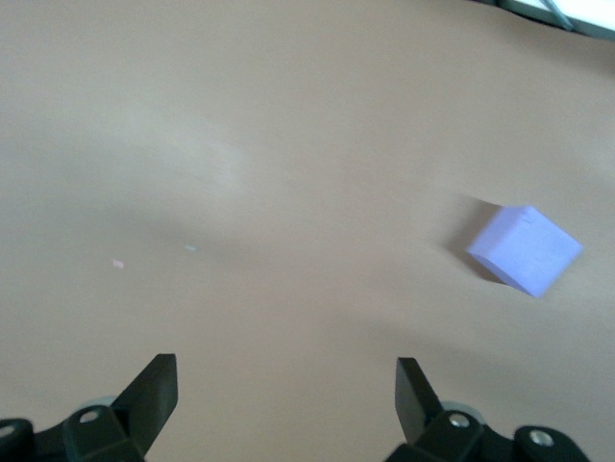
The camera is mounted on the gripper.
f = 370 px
The distance from the camera to the loose lavender cube at pixel (526,247) comes out to 33.5 cm.
The 3D distance between the loose lavender cube at pixel (526,247) and point (508,349) comes to 13.1 cm.
The real-world distance between point (262,368) and point (135,145) is approximately 28.9 cm.
The z-distance from the camera to point (315,361) is 41.6 cm.
